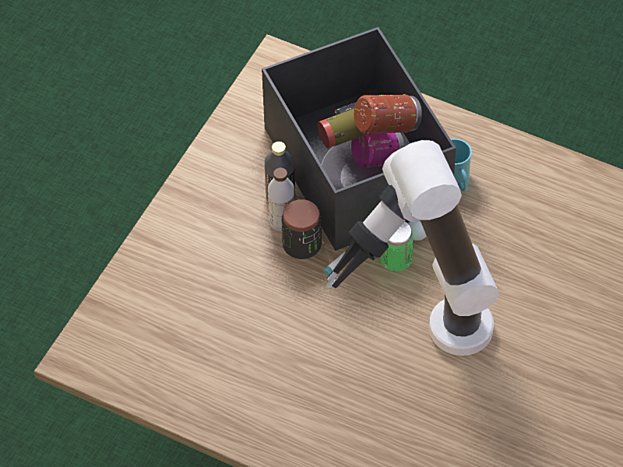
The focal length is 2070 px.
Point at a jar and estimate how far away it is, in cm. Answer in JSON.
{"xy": [301, 229], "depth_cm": 465.4}
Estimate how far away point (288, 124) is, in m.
4.752
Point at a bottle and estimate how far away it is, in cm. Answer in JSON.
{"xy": [279, 197], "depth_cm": 469.2}
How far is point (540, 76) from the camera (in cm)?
615.4
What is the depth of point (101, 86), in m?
6.150
